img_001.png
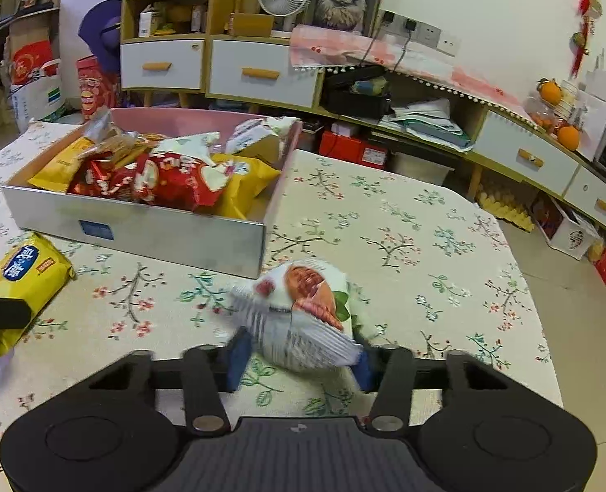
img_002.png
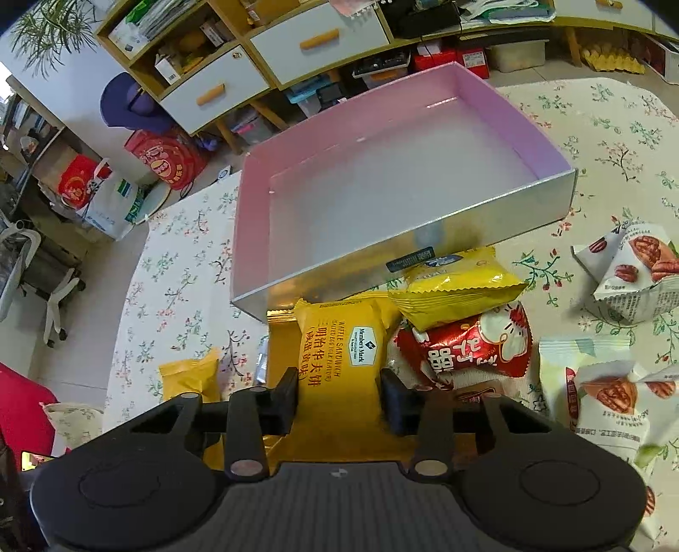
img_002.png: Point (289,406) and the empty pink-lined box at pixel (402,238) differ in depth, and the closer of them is point (289,406).
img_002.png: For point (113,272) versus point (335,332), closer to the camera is point (335,332).
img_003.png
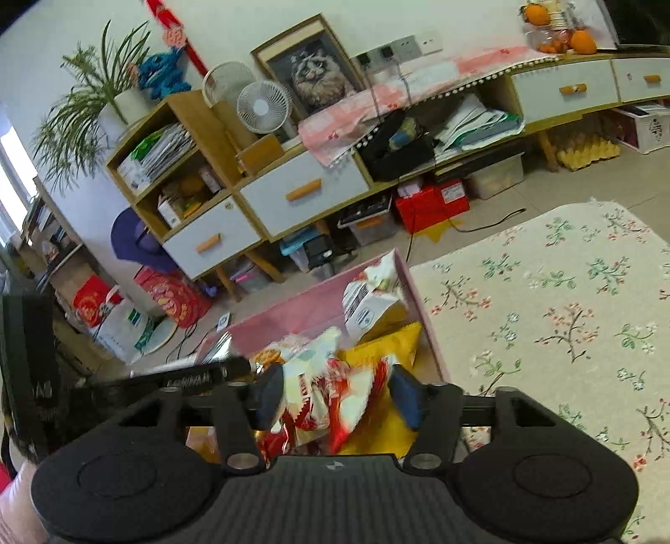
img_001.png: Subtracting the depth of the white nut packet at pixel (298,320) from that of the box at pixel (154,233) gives 6.0 centimetres.
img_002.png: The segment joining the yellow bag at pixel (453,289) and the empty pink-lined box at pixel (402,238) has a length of 4.9 centimetres.
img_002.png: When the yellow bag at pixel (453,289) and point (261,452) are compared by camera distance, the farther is the yellow bag at pixel (453,289).
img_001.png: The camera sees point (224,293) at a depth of 18.6 centimetres.
